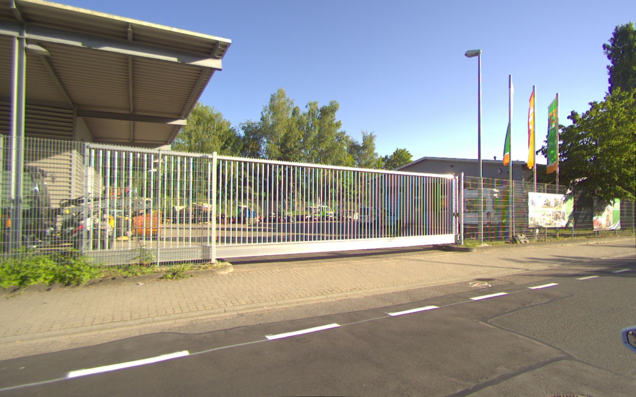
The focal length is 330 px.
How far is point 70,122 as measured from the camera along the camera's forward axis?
13.4 meters

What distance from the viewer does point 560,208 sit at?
51.3 ft

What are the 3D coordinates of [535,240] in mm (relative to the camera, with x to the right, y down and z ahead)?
(8977, 1563, 13599)

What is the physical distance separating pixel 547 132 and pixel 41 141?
23.5 m

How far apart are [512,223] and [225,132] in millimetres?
43076

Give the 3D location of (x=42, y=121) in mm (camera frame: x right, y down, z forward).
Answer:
(-11101, -3060, 13039)

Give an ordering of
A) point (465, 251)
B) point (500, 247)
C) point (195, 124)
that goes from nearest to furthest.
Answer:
1. point (465, 251)
2. point (500, 247)
3. point (195, 124)

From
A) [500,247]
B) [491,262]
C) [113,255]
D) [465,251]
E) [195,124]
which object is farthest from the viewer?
[195,124]

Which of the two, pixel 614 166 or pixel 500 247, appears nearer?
pixel 500 247

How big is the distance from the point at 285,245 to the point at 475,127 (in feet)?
30.4

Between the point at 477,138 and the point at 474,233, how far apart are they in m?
3.66

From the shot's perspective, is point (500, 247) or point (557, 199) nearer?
point (500, 247)

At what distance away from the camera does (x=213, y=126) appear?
47062mm

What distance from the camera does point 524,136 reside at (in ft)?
53.5

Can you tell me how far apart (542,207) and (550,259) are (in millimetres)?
5779

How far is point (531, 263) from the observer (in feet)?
31.4

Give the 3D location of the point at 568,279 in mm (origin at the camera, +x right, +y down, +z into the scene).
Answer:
(5347, 1625, 7015)

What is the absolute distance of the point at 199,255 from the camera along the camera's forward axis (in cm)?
756

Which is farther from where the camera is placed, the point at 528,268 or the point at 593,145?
the point at 593,145

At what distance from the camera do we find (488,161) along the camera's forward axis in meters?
23.8

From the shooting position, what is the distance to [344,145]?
68072mm

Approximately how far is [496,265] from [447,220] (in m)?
3.13

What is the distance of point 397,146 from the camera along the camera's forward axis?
72898 mm
